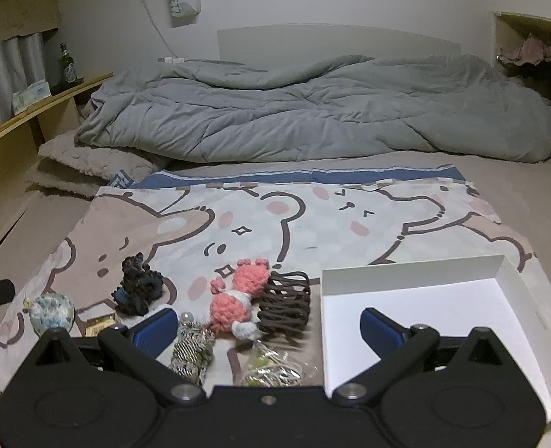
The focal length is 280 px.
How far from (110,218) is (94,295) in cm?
23.3

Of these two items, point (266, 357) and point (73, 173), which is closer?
point (266, 357)

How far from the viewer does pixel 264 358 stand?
271 millimetres

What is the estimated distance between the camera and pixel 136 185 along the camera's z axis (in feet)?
2.194

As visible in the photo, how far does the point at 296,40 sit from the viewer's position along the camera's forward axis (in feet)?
3.424

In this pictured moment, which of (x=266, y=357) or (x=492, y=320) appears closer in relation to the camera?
(x=266, y=357)

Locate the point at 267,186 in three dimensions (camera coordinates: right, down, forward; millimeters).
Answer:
(-18, -83, 627)

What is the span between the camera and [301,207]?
56.8 centimetres

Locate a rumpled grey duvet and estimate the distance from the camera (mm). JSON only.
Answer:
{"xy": [322, 109], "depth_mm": 849}

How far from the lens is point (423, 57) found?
0.895m

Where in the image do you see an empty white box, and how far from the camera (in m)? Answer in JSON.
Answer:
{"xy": [451, 318], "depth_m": 0.325}

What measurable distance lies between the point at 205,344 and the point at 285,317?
10.3 cm

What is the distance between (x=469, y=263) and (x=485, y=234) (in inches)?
5.70

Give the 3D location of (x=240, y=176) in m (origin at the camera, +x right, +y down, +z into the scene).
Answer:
(-0.088, -0.120, 0.709)

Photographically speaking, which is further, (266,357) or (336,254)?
(336,254)

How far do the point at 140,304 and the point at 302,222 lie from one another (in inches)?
12.70

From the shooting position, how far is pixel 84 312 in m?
0.382

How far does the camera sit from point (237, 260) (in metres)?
0.462

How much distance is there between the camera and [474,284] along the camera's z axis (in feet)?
1.203
